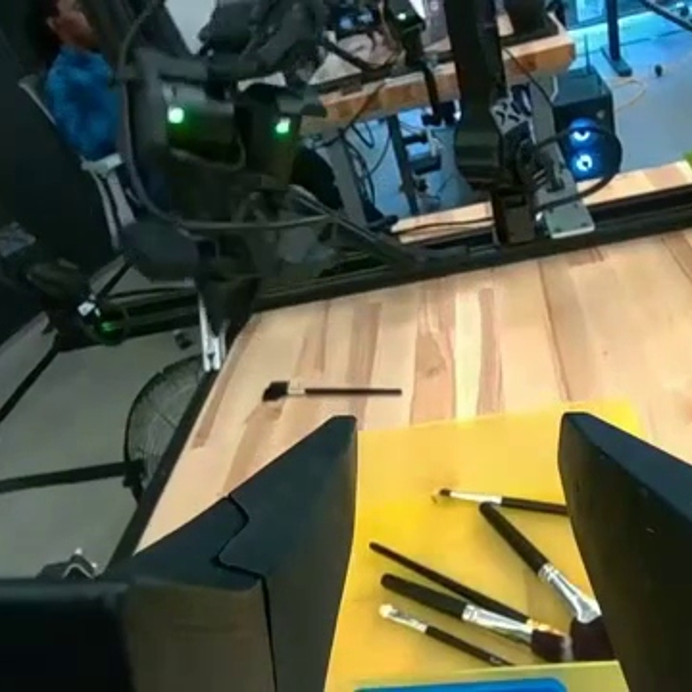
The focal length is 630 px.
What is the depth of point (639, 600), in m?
0.084
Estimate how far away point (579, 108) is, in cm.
225.8
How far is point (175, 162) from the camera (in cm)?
42.7
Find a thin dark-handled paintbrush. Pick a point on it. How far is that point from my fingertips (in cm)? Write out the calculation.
Where the fingertips would meet: at (473, 447), depth ≈ 10.9 cm
Thin dark-handled paintbrush: at (550, 644), depth ≈ 36.3 cm
Forward = object depth - fingertip depth = 36.3 - 10.9 = 25.4 cm
Right of the fingertips ≈ 7.0 cm
Down from the fingertips ≈ 15.9 cm
Total distance = sqrt(forward^2 + right^2 + down^2) = sqrt(25.4^2 + 7.0^2 + 15.9^2) = 30.8 cm
